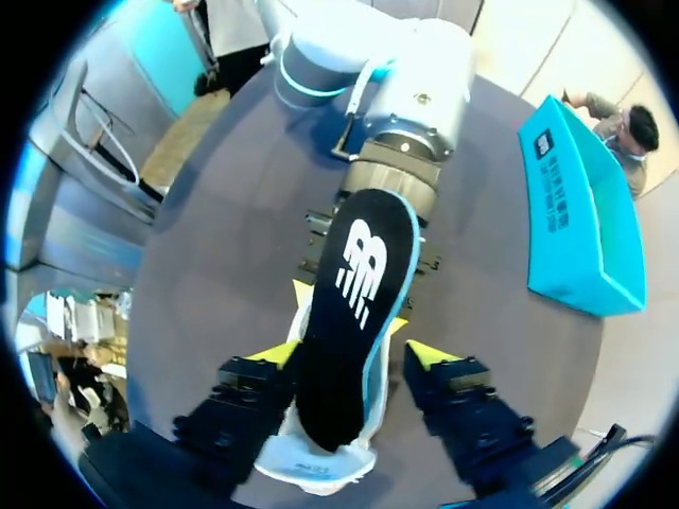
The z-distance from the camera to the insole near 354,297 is 12.9 centimeters.
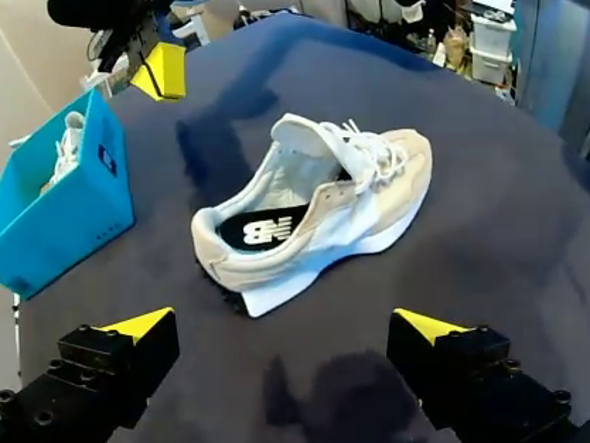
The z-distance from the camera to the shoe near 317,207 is 23.9 centimeters.
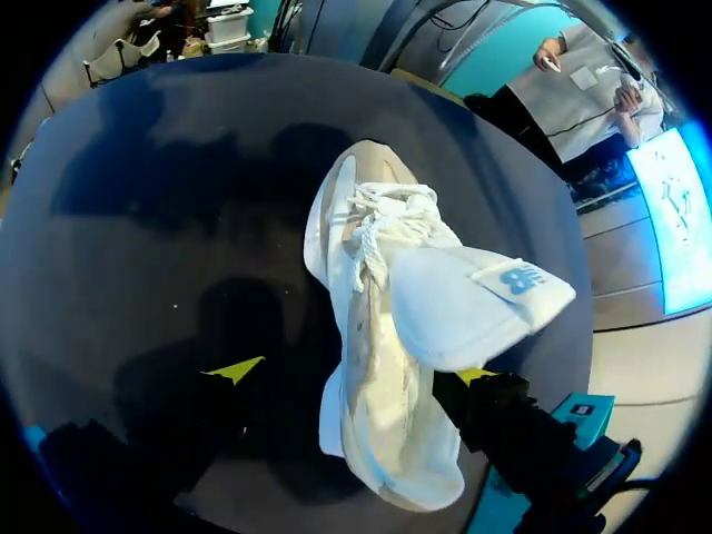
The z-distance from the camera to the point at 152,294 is 14.9 centimeters.
